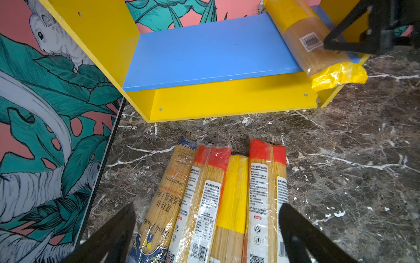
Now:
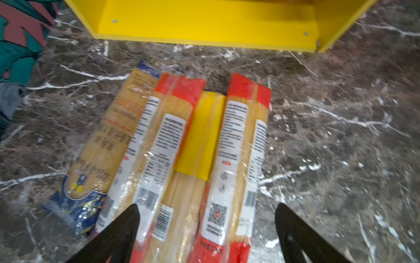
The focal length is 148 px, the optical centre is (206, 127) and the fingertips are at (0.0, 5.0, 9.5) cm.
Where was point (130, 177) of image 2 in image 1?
[185, 234]
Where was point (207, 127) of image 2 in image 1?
[237, 186]
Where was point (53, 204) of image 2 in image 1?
[132, 259]
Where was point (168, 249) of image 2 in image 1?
out of view
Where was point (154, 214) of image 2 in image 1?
out of view
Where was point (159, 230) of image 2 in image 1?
out of view
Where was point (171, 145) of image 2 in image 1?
[212, 205]
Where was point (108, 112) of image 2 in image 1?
[163, 181]
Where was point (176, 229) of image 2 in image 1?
out of view
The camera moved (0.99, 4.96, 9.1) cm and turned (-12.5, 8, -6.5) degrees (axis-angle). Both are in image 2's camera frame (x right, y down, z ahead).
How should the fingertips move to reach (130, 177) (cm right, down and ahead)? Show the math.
Same point in image 1: (185, 234)
Lens distortion: small
Corrected for the turn = (185, 234) rotated by (12.5, -8, 6.5) degrees = (158, 190)
Disparity in x = 158 - 130 = 28 px
Pixels from centre = 158 - 206 = -48 px
Depth = (focal length * move right - pixels from centre * move ahead) / disparity = (148 * 0.99 - (-48) * 9.1) / 28 = (146.52 - (-436.8)) / 28 = 583.32 / 28 = 20.8 cm
Right of the camera ≈ -10.7 cm
Down from the camera ≈ 6.7 cm
Offset = (right, down, depth) - fingertips = (-10.7, 6.7, 20.8) - (0.0, 5.0, 9.5) = (-10.7, 1.7, 11.3) cm
Between the fingers? no
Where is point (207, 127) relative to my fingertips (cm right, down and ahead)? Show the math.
Same point in image 1: (237, 186)
Lens distortion: small, but non-square pixels can throw off triangulation
Depth by eye ≈ 24.0 cm
Right of the camera = (x - centre x) * depth / focal length = (207 - 206) * 24.0 / 148 = 0.2 cm
Down from the camera = (y - centre y) * depth / focal length = (127 - 127) * 24.0 / 148 = 0.0 cm
Offset = (right, down, depth) - fingertips = (0.2, 0.0, 24.0) - (0.0, 5.0, 9.5) = (0.2, -5.0, 14.5) cm
Between the fingers? no
